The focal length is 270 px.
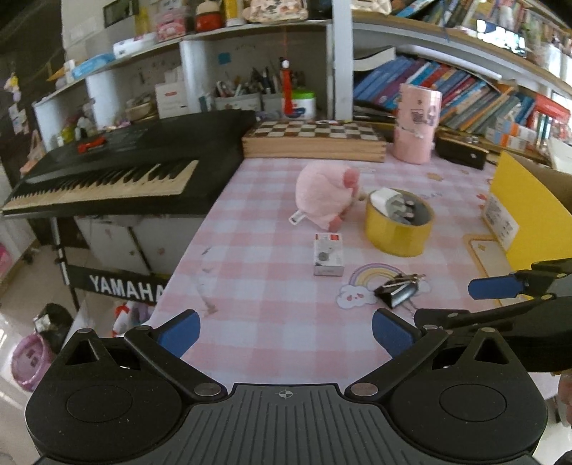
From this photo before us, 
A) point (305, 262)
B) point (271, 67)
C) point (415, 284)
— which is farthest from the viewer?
point (271, 67)

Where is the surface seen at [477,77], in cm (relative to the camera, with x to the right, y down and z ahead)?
(53.2, -47.4, 49.0)

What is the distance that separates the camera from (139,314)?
0.901 metres

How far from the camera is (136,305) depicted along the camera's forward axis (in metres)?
0.876

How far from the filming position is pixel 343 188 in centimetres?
30.0

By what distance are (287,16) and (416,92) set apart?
1.063ft

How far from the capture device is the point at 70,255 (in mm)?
1352

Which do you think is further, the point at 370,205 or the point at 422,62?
the point at 422,62

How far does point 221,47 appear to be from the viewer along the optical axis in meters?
0.712

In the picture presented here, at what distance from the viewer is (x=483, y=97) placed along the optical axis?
0.522 meters

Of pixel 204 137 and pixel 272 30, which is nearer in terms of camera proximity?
pixel 204 137

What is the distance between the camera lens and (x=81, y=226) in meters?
1.018

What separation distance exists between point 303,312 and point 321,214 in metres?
0.128

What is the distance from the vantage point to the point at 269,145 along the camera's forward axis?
50.4 cm

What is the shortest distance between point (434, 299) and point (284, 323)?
0.508 ft

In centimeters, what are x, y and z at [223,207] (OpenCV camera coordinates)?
(-9.4, -5.8, 38.7)

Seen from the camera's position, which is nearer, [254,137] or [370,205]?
[370,205]

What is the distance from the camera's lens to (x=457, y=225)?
1.096 feet

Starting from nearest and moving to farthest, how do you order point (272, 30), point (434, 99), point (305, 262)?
1. point (305, 262)
2. point (434, 99)
3. point (272, 30)

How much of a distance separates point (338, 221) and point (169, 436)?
0.997 feet

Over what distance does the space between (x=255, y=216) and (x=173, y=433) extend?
0.334 meters

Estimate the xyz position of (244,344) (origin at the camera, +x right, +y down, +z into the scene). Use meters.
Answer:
(-0.038, 0.085, 0.220)

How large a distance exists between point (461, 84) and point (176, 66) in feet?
3.084
